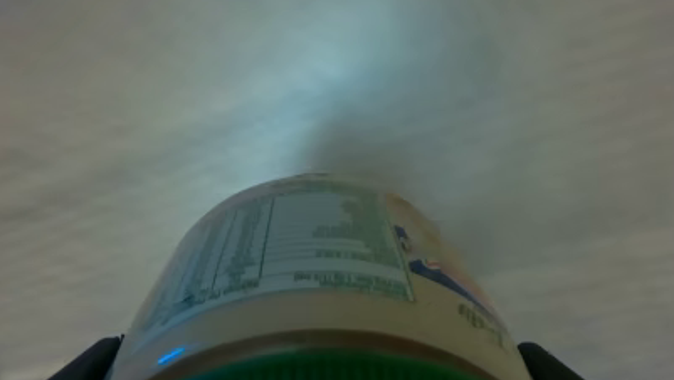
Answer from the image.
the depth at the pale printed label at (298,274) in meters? 0.077
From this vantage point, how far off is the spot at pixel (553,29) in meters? 0.284
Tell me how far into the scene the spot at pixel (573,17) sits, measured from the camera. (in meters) 0.284
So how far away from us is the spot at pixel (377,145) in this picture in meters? 0.291
